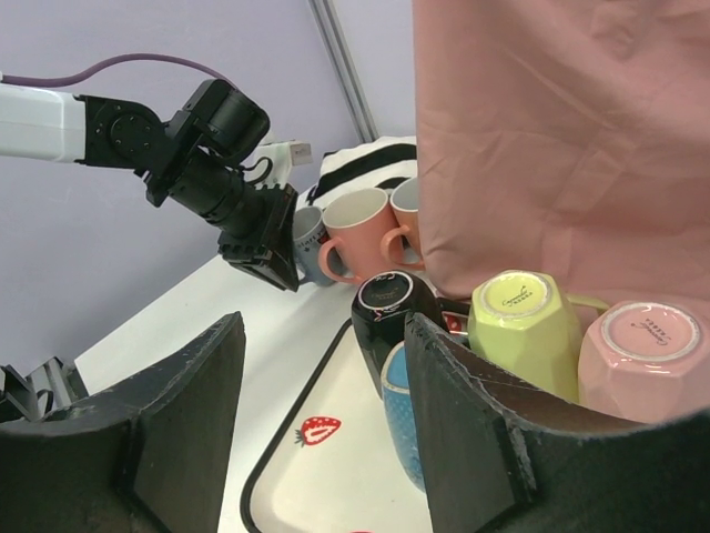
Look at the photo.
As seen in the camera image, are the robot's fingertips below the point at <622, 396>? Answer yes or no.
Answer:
No.
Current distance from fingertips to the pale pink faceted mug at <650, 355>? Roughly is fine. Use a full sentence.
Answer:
The separation between the fingertips and the pale pink faceted mug at <650, 355> measures 21 centimetres.
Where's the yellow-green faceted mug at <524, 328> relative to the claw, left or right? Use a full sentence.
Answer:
The side of the gripper that the yellow-green faceted mug at <524, 328> is on is the right.
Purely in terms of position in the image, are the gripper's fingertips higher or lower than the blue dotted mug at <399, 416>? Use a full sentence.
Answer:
In the image, the gripper's fingertips appear higher than the blue dotted mug at <399, 416>.
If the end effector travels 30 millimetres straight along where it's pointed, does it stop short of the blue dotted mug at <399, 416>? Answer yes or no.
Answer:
Yes
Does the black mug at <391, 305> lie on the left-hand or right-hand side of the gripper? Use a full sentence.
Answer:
Relative to the gripper, the black mug at <391, 305> is on the right.
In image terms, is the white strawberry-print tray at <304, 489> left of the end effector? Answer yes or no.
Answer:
Yes
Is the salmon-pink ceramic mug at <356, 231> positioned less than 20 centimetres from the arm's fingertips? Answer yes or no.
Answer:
No
